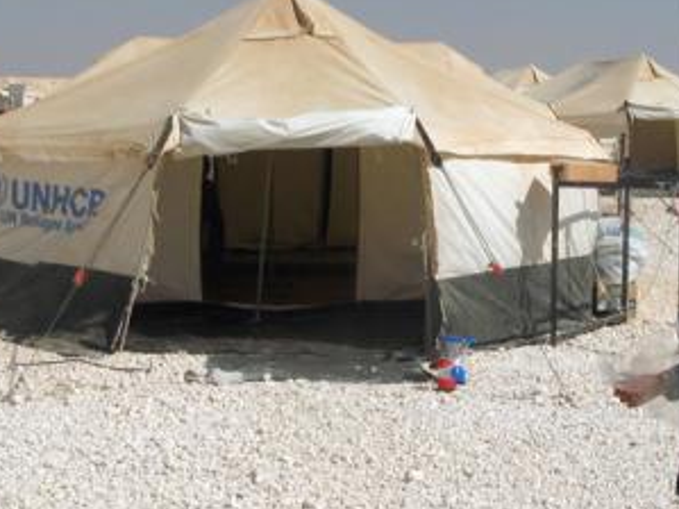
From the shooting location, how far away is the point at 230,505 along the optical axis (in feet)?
21.7

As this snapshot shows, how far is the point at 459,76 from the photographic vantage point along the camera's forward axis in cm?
1218

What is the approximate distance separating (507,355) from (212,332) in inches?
97.6

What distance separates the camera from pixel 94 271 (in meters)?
10.6

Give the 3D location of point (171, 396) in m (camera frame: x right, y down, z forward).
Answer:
(-1.06, 0.91, 8.89)

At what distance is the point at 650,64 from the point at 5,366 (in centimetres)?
2155

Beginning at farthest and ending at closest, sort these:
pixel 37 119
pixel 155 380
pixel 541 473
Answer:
pixel 37 119 > pixel 155 380 > pixel 541 473

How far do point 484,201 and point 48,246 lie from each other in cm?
341

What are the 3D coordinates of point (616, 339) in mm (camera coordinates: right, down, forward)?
(2253, 690, 11091)

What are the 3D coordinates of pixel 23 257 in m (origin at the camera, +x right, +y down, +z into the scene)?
(-2.48, 0.03, 11.22)

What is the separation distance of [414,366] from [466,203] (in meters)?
1.35

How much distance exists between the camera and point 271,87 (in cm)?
1047

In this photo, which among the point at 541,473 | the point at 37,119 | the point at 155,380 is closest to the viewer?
the point at 541,473

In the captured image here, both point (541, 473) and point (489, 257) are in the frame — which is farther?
point (489, 257)

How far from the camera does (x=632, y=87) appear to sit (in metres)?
27.8

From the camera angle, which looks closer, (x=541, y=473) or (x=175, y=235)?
(x=541, y=473)

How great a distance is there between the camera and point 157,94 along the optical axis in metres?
10.8

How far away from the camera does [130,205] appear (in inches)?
407

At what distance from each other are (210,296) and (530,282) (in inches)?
136

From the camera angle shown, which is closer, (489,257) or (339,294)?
(489,257)

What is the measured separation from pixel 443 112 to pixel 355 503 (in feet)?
15.1

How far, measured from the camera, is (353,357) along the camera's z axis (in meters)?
10.2

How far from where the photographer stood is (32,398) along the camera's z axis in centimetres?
892
